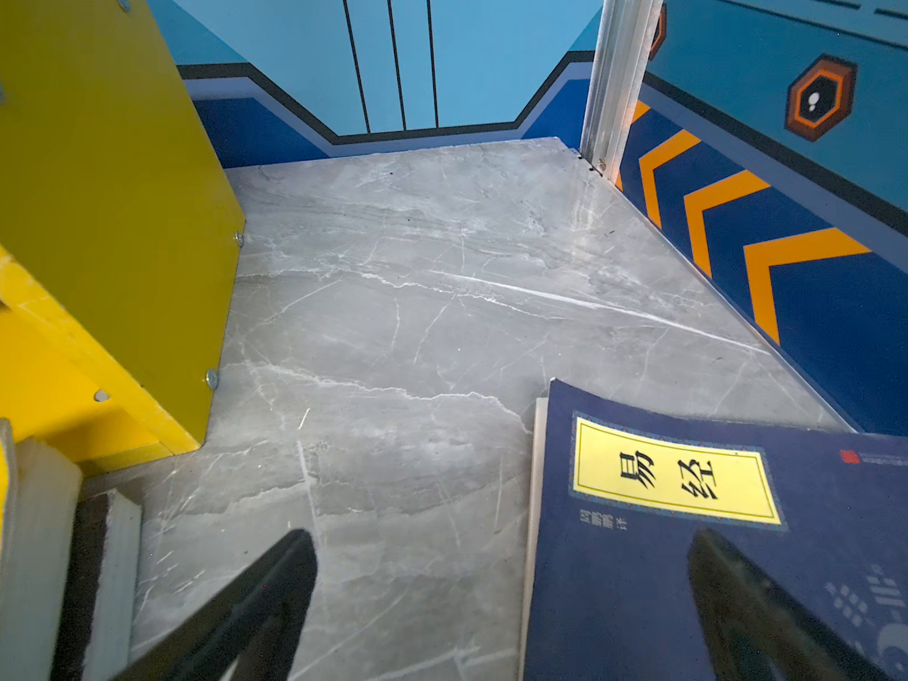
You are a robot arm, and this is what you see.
Would you need to slide right to line up with the yellow label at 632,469? Yes or no? -> yes
From the tips of the fingers, how far forward along the approach axis is the yellow label? Reply in plain English. -> Along the gripper's pointing direction, the yellow label lies ahead of the fingertips by 2.6 in.
gripper has to go right for the book at 734,551? Yes or no? -> yes
